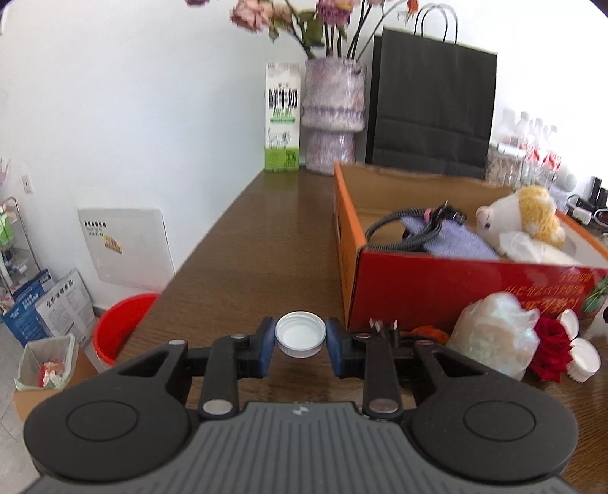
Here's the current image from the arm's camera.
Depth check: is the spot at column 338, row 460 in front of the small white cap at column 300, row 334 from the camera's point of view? yes
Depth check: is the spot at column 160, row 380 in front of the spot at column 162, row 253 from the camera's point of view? yes
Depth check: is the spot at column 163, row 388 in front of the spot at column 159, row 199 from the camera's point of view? yes
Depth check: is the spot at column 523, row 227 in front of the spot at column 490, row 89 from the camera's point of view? yes
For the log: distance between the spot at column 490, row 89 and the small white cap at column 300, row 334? Around 23.8 inches.
